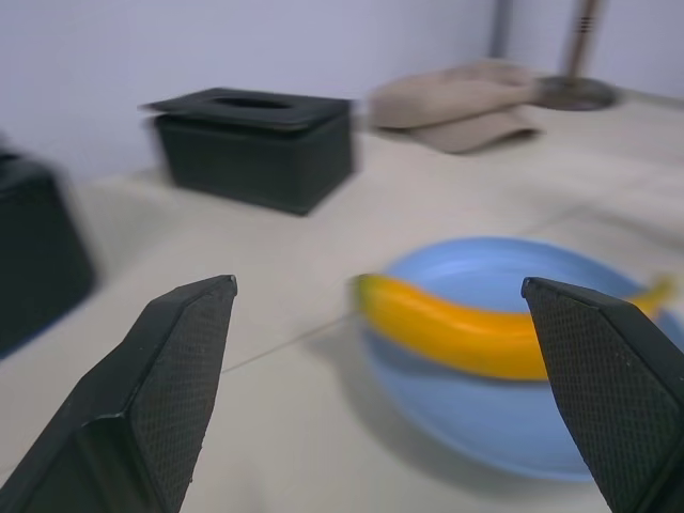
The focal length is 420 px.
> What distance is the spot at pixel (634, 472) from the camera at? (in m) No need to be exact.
Depth: 0.06 m.
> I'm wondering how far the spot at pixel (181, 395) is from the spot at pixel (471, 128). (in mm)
Estimated: 541 mm.
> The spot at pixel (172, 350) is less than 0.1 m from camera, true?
yep
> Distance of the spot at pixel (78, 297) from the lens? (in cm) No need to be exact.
About 33 cm.
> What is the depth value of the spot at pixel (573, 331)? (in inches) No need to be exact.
It's about 3 in away.
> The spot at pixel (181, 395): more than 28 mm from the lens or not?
yep
